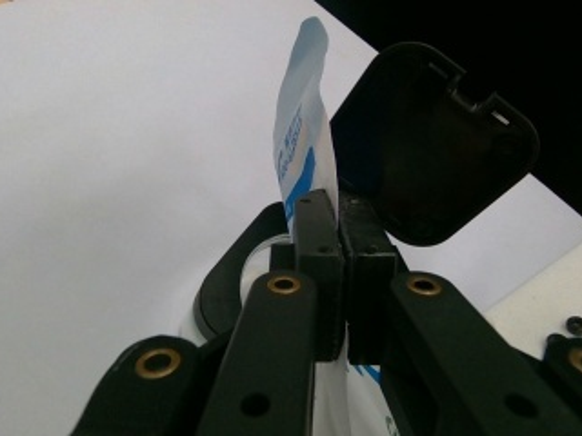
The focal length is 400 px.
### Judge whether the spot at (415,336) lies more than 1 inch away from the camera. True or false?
True.

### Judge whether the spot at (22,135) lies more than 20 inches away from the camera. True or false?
False.

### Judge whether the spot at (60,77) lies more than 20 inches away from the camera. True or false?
False.

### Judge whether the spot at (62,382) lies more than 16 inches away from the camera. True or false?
False.

